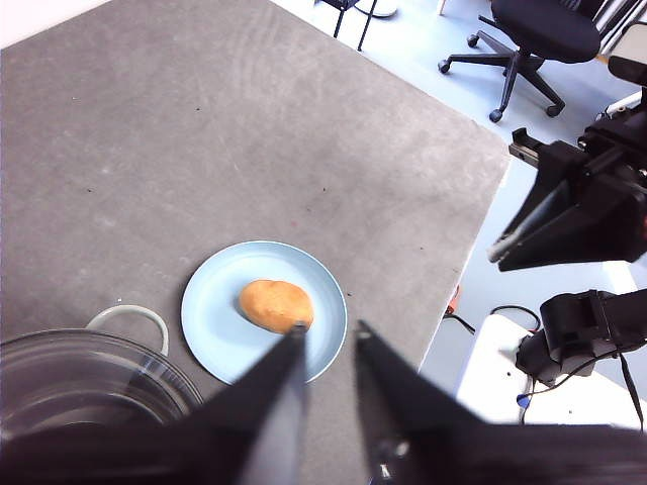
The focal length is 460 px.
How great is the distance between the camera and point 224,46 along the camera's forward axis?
85.2 centimetres

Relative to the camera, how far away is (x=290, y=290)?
543 millimetres

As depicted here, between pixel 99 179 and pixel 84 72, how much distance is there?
0.22m

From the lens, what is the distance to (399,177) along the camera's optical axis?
77.0 centimetres

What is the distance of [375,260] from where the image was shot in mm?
662

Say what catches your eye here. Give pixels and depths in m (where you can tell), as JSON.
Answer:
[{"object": "office chair", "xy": [536, 30]}, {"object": "lidded pot", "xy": [62, 378], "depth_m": 0.382}, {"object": "plate", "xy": [217, 302], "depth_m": 0.561}]

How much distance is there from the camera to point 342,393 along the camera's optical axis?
54.4cm

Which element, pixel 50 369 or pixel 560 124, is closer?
pixel 50 369

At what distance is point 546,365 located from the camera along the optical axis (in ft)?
1.85

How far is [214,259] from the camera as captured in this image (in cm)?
58.5

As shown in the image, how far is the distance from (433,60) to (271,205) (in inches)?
88.50

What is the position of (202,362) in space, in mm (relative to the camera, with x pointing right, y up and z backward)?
(-142, -132, -510)

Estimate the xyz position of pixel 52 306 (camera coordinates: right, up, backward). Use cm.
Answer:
(-31.1, -7.1, -51.5)

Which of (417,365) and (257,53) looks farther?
(257,53)

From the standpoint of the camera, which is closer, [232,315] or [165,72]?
[232,315]

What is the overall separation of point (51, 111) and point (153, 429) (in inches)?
29.52

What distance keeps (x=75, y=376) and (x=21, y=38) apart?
0.62 metres

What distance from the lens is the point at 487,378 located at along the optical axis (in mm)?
595
